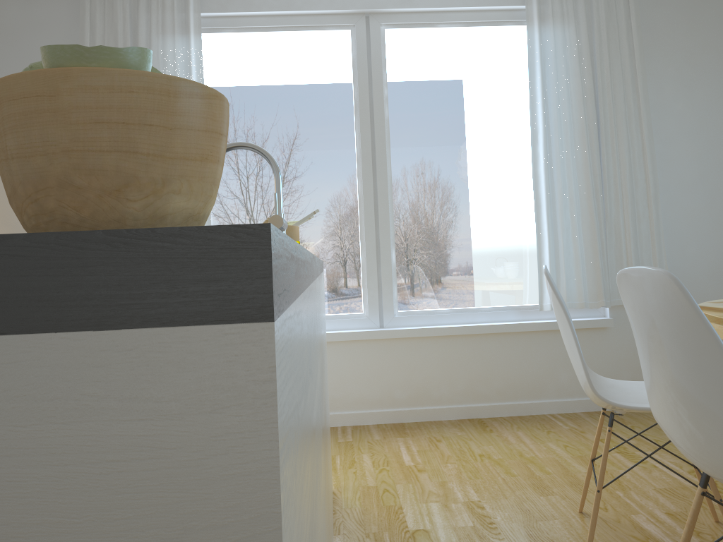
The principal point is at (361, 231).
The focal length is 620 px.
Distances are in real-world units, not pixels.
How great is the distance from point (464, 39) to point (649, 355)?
2906 mm

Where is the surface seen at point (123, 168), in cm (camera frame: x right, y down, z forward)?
(-19, -5, 49)

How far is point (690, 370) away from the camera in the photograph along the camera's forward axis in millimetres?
1231

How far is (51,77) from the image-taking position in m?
0.47

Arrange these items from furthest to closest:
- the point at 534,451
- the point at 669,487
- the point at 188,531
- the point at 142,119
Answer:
the point at 534,451
the point at 669,487
the point at 142,119
the point at 188,531

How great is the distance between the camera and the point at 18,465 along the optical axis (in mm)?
242

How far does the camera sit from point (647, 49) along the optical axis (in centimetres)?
384

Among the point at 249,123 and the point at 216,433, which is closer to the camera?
the point at 216,433

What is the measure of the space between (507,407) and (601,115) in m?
1.82

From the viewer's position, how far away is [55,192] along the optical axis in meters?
0.49

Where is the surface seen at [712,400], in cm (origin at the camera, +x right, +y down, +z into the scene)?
(67, 32, 120)

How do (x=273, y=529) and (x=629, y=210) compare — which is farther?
(x=629, y=210)

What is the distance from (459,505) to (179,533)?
2.36 metres

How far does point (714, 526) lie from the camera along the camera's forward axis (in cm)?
209

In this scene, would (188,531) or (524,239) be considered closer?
(188,531)

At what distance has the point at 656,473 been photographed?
2.62 meters

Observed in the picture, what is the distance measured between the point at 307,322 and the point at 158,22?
11.4ft

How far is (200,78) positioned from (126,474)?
367cm

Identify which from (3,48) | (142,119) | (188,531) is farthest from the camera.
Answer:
(3,48)

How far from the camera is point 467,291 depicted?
12.5 feet

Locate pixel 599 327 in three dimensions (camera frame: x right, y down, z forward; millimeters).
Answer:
(1424, 575, 3735)

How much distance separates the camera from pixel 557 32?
374cm

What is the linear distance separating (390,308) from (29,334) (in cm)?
353
